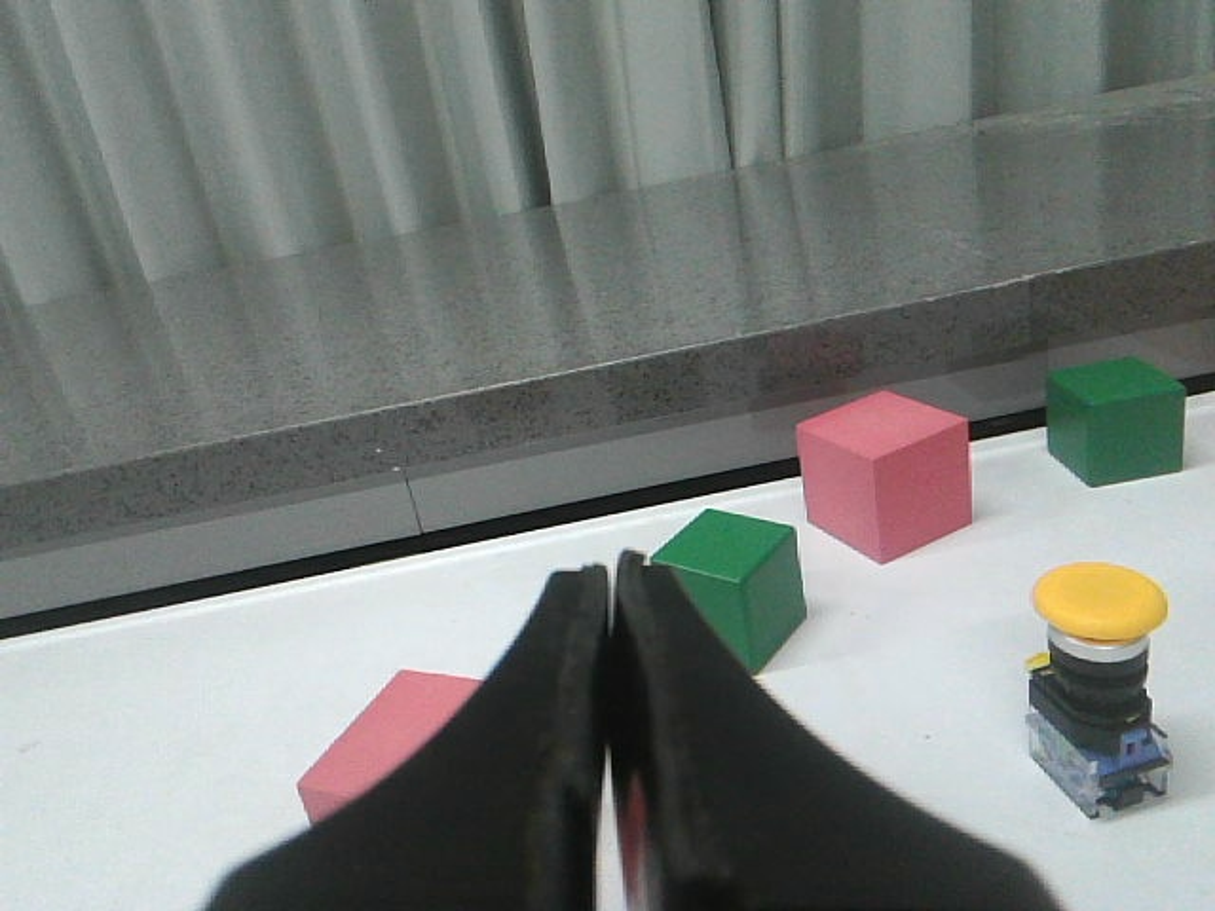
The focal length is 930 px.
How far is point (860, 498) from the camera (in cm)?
45.4
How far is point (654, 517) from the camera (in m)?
0.542
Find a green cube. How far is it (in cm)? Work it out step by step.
Pixel: (735, 564)
Endpoints: (698, 517), (796, 628)
Apparent size = √((796 − 698)² + (628 − 517)²) = 148 px
Physical size ≈ 6.5 cm
Depth = focal length × physical size / apparent size = 930 × 6.5 / 148 = 40.8 cm
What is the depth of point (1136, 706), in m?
0.297
